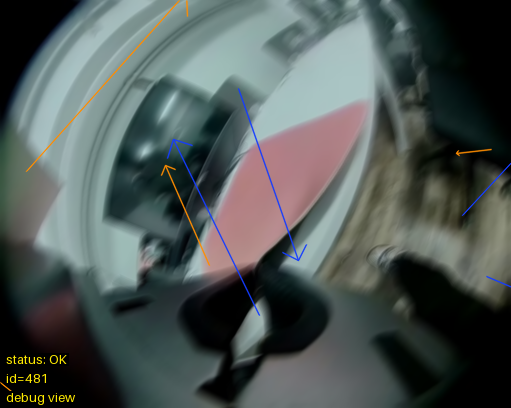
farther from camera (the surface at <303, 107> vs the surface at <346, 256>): the surface at <346, 256>
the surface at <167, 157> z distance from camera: 37 centimeters
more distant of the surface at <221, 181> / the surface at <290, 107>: the surface at <221, 181>
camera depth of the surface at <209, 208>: 61 centimeters
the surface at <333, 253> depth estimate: 71 centimeters
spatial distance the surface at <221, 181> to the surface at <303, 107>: 43 centimeters
